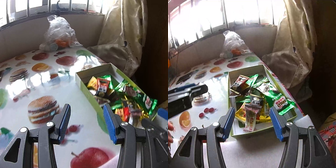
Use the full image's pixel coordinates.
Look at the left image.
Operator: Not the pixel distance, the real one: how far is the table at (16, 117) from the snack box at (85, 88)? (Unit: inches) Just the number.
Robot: 8
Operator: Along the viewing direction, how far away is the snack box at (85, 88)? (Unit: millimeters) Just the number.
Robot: 241
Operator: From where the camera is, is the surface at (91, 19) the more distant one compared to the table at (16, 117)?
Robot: yep
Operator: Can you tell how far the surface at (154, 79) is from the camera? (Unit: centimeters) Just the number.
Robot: 71
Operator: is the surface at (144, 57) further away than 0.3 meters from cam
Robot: yep
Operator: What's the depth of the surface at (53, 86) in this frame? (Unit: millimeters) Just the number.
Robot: 281
